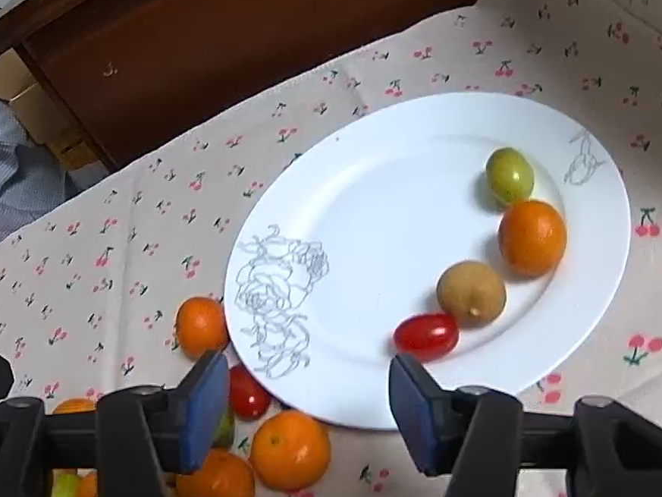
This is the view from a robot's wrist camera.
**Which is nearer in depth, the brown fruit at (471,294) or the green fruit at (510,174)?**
The brown fruit.

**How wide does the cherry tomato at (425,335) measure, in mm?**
27 millimeters.

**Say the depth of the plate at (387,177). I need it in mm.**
313 millimeters.

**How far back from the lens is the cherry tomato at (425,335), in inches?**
9 inches.

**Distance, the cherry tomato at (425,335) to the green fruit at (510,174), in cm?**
9 centimeters.

